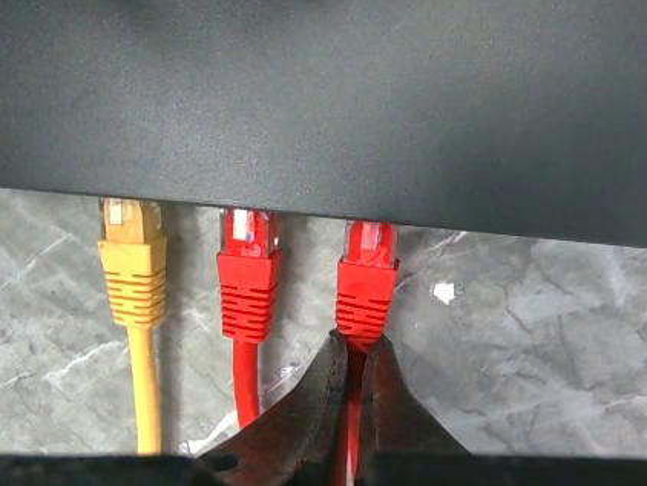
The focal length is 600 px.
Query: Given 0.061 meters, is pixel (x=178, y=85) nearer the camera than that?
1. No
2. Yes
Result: 1
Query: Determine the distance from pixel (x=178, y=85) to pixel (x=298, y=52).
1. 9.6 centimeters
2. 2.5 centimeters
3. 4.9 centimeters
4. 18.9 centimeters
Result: 2
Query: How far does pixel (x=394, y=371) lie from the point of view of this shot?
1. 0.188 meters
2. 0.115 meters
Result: 2
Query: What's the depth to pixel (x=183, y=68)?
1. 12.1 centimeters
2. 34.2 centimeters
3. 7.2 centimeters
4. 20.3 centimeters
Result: 1
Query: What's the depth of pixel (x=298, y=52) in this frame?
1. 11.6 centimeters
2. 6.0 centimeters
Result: 1
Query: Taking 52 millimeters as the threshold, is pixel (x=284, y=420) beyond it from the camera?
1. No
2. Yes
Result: 2
